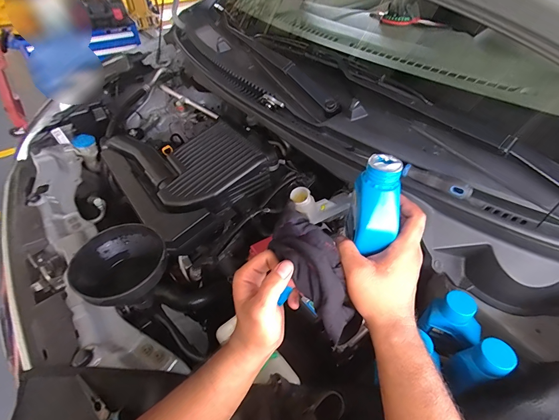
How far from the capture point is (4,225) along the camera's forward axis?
74.1cm

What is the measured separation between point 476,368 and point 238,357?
30.0cm

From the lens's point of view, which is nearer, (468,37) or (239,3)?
(468,37)

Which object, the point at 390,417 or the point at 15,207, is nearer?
the point at 390,417

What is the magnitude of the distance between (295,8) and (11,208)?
166.3 cm

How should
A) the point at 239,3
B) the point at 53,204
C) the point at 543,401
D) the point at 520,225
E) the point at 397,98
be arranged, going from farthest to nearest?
the point at 239,3 > the point at 53,204 > the point at 397,98 > the point at 520,225 > the point at 543,401

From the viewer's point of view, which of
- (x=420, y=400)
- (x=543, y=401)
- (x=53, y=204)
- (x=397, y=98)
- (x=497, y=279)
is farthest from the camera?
(x=53, y=204)

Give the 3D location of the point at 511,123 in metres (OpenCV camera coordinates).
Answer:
(0.394, -0.147, 0.514)

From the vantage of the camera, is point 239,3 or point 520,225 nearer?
point 520,225

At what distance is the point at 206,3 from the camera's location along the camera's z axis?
3.834 feet

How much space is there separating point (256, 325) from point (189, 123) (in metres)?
1.023

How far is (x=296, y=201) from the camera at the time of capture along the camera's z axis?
1.990ft

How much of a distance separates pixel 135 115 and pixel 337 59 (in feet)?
3.072

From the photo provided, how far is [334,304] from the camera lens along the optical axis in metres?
0.295

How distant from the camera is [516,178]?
47.4 centimetres

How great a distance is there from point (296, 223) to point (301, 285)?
0.217 feet

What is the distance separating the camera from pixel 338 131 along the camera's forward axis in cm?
55.7

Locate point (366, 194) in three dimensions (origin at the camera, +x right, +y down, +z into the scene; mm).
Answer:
(93, -16, 322)

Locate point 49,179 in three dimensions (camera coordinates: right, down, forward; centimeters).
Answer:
(-62.4, -8.3, 82.0)

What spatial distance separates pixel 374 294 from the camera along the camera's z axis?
0.307 metres

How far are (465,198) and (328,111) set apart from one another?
0.298m

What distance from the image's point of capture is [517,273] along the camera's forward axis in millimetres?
456

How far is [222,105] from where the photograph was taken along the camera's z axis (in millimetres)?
1207
